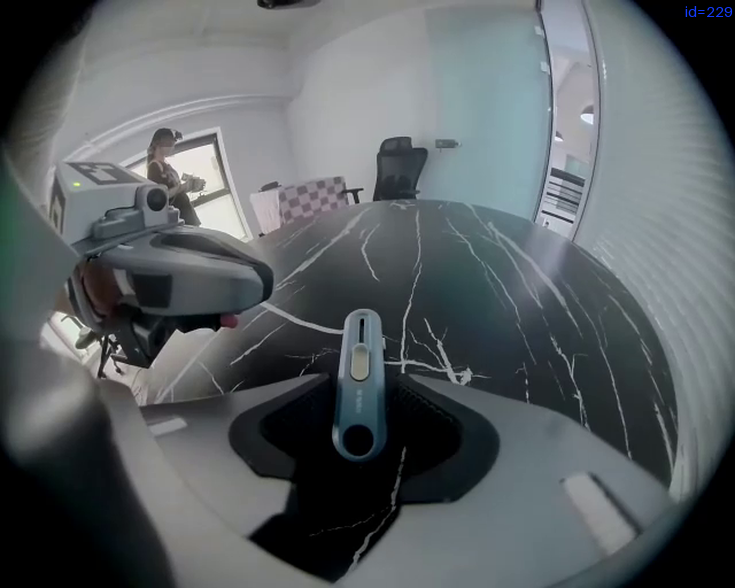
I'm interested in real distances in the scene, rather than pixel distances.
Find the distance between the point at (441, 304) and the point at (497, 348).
6.4 centimetres
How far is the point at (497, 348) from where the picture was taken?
11.4 centimetres
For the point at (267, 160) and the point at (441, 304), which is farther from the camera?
The point at (267, 160)
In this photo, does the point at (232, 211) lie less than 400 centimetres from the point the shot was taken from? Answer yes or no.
Yes
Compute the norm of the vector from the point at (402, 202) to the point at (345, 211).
18.9 centimetres
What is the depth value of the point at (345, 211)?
48.5 centimetres
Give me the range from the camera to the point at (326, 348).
13.3 centimetres
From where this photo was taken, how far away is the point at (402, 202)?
51.9 centimetres
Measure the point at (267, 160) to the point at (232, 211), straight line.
100.8 centimetres
